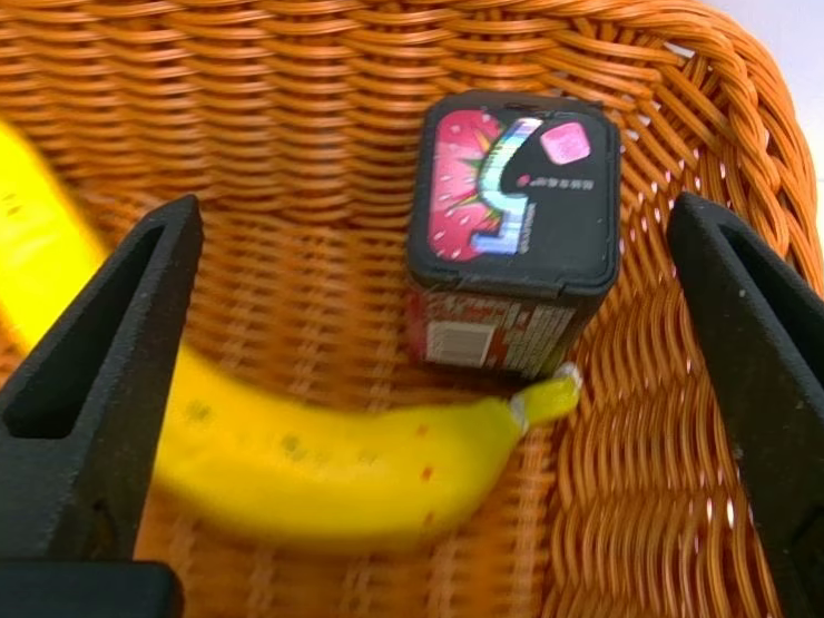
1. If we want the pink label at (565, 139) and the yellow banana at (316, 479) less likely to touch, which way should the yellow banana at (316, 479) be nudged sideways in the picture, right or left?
left
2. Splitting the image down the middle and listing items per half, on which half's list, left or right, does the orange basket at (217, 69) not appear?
right
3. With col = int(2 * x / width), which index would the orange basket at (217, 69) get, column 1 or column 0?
column 0
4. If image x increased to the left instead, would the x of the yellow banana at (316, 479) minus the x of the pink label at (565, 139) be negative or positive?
positive
